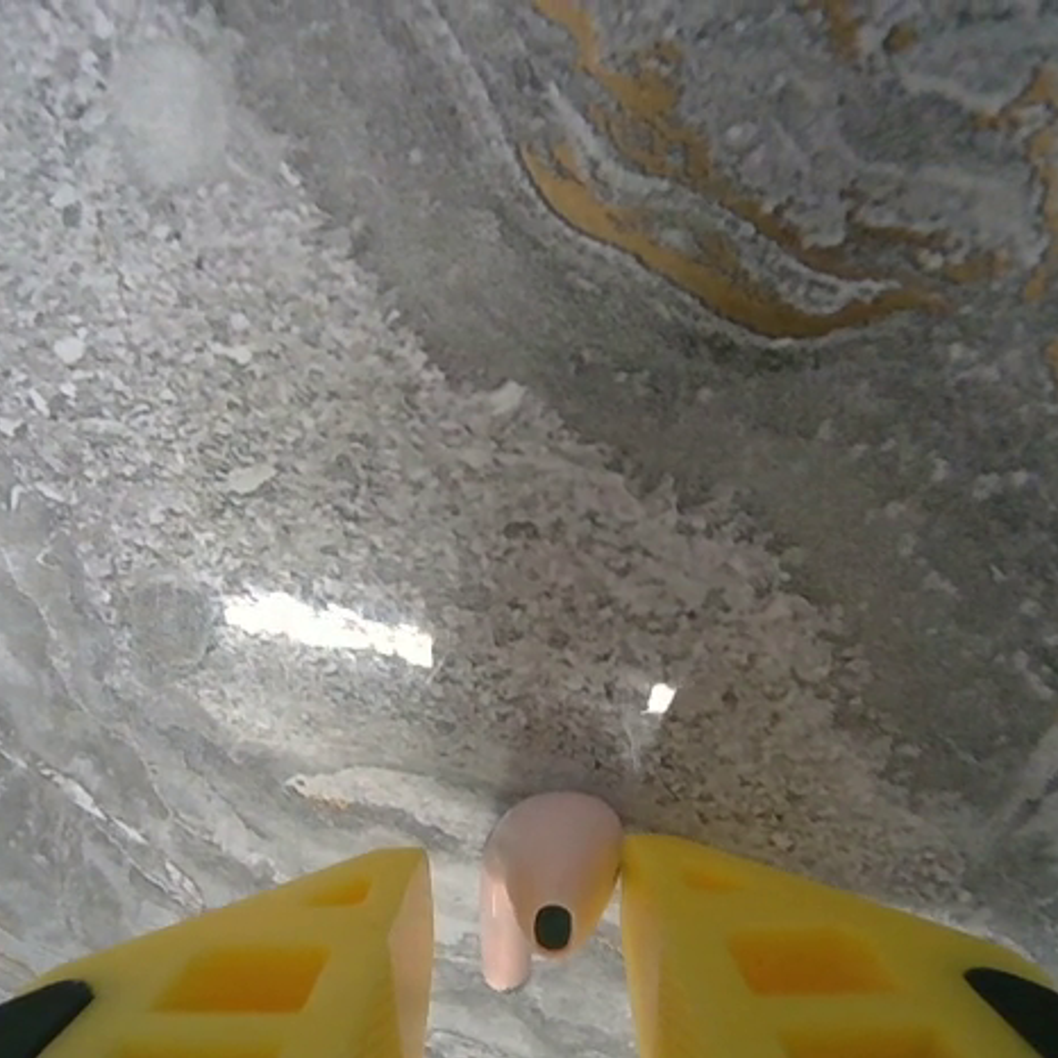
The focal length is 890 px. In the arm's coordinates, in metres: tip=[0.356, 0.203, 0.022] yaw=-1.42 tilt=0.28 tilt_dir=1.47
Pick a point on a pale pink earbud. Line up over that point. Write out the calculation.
Pale pink earbud: at (550, 852)
Going straight down, the gripper lands at: (526, 881)
Gap right in the picture ≈ 0.003 m
Gap up in the picture ≈ 0.005 m
Picture right, in the arm's axes = (cos(yaw), sin(yaw)) = (cos(-1.42), sin(-1.42)) = (0.150, -0.989)
Picture up, in the arm's axes = (-sin(yaw), cos(yaw)) = (0.989, 0.150)
Move = gap right * picture right + gap up * picture up = 0.003 * (0.150, -0.989) + 0.005 * (0.989, 0.150) = (0.005, -0.002) m
Target = tip + move = (0.356, 0.203) + (0.005, -0.002) = (0.361, 0.201) m
Length of the move = sqrt(0.005^2 + (-0.002)^2) = 0.005 m
Lined up to begin with (within 0.02 m)? 0.005 < 0.02, so yes
